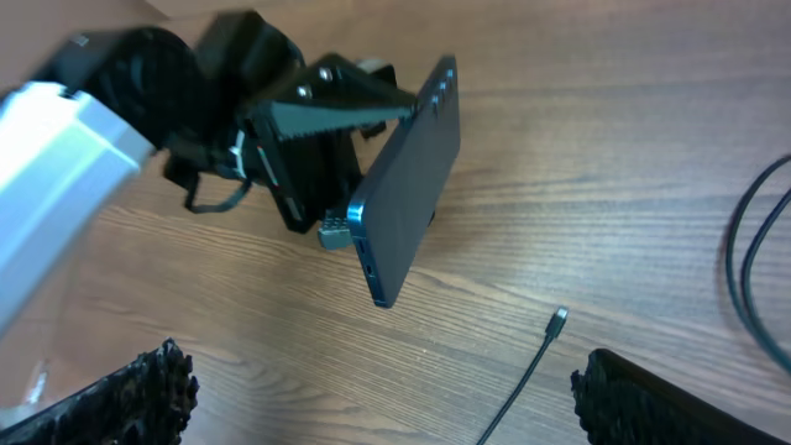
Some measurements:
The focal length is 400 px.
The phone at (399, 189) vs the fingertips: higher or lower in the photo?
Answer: Higher
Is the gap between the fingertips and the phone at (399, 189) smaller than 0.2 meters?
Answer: Yep
